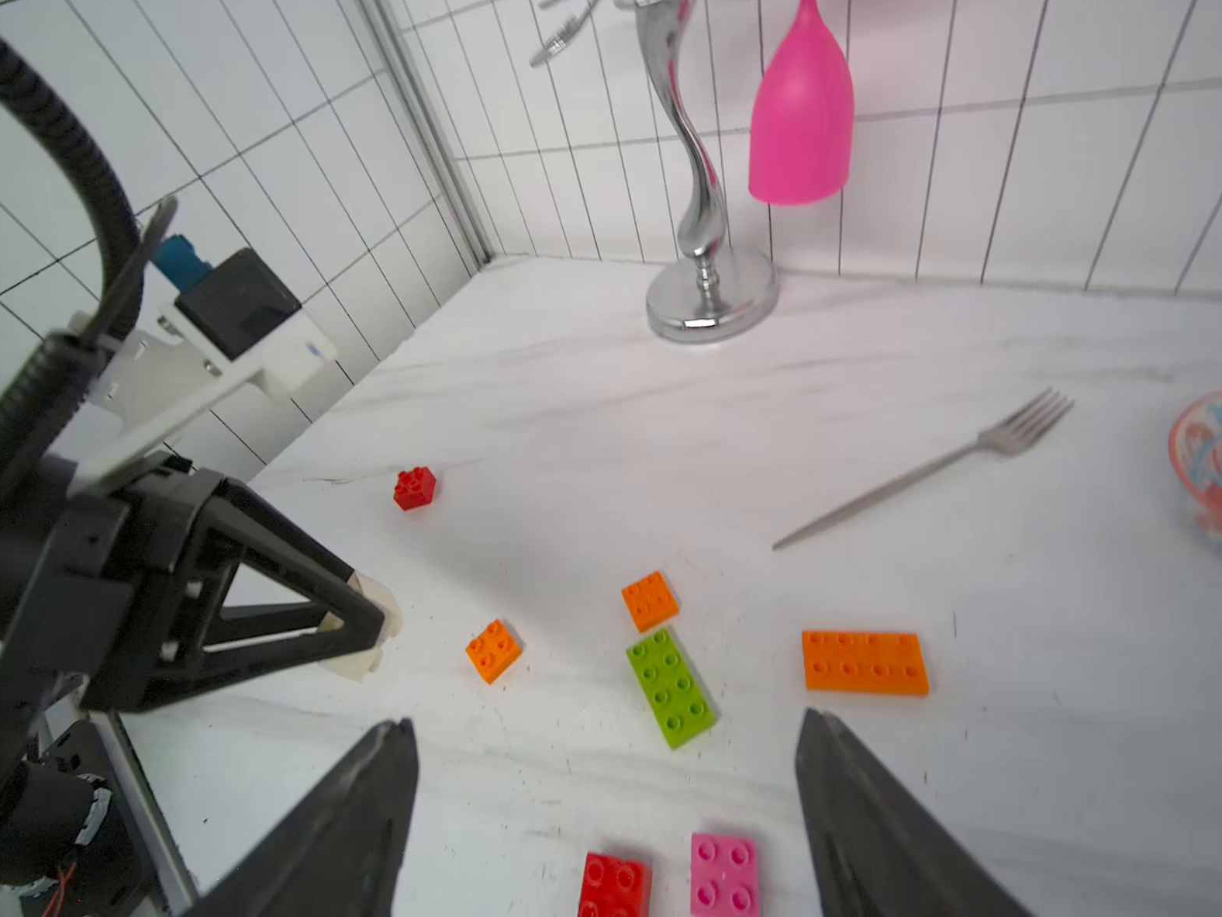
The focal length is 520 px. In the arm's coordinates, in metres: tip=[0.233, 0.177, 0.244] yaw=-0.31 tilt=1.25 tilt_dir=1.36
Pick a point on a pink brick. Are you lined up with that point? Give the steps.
Pink brick: pixel (723, 876)
Where the gripper would land if it went straight down: (739, 909)
Error right in the image ≈ -0.004 m
Error up in the image ≈ 0.010 m
Image right, in the arm's axes = (cos(yaw), sin(yaw)) = (cos(-0.31), sin(-0.31)) = (0.952, -0.305)
Image up, in the arm's axes = (-sin(yaw), cos(yaw)) = (0.305, 0.952)
Move = error right × image right + error up × image up = -0.004 × (0.952, -0.305) + 0.010 × (0.305, 0.952) = (-0.001, 0.011) m
New position = tip + move = (0.233, 0.177) + (-0.001, 0.011) = (0.232, 0.188) m
Distance to move = √((-0.001)² + 0.011²) = 0.011 m
Lined up (within 0.02 m)? 0.011 < 0.02, so yes
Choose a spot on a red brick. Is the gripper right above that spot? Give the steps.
Red brick: pixel (615, 886)
Where the gripper would land if it went straight down: (739, 909)
Error right in the image ≈ -0.058 m
Error up in the image ≈ 0.008 m
Image right, in the arm's axes = (cos(yaw), sin(yaw)) = (cos(-0.31), sin(-0.31)) = (0.952, -0.305)
Image up, in the arm's axes = (-sin(yaw), cos(yaw)) = (0.305, 0.952)
Move = error right × image right + error up × image up = -0.058 × (0.952, -0.305) + 0.008 × (0.305, 0.952) = (-0.053, 0.025) m
New position = tip + move = (0.233, 0.177) + (-0.053, 0.025) = (0.180, 0.202) m
Distance to move = √((-0.053)² + 0.025²) = 0.059 m
Lined up (within 0.02 m)? 0.059 ≥ 0.02, so no
